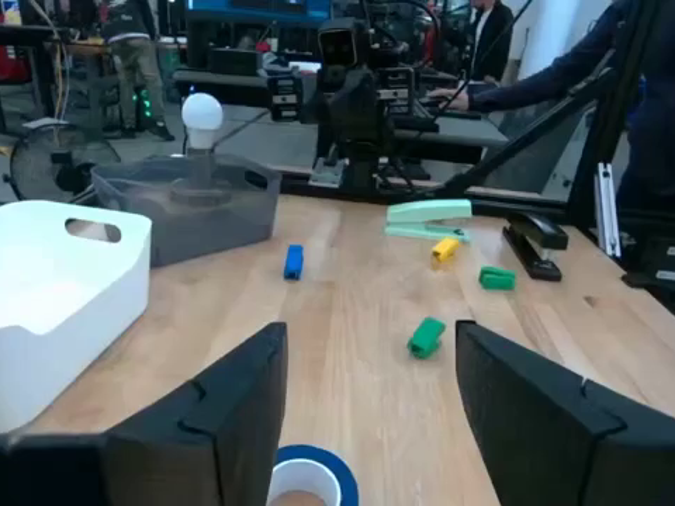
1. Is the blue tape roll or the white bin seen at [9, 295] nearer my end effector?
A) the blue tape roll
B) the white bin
A
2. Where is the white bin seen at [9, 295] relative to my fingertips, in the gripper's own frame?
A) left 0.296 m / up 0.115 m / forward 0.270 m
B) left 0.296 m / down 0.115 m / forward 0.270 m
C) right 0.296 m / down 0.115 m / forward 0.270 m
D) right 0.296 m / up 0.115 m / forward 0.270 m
B
